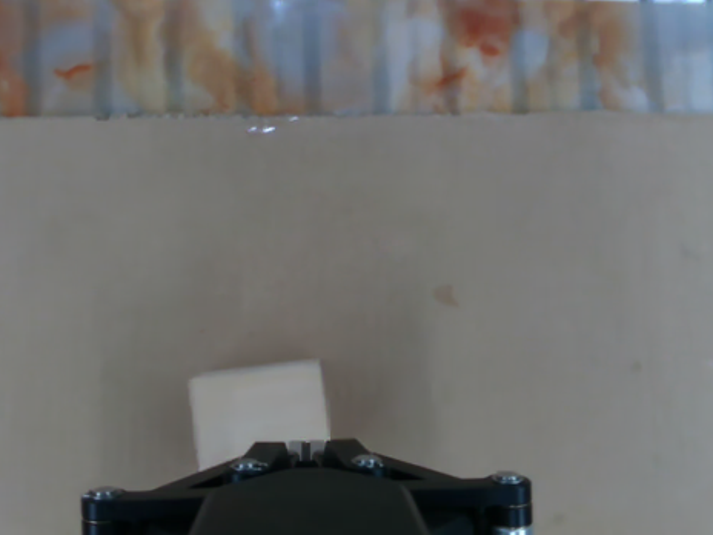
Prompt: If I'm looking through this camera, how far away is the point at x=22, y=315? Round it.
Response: ~37 cm

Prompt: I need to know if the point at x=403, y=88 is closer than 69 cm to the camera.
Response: Yes

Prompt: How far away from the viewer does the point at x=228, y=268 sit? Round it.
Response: ~38 cm

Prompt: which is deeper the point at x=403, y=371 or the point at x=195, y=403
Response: The point at x=403, y=371

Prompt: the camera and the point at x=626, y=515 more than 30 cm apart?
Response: Yes

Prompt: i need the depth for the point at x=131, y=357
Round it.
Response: ~37 cm

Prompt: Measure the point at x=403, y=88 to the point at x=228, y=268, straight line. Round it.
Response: ~15 cm

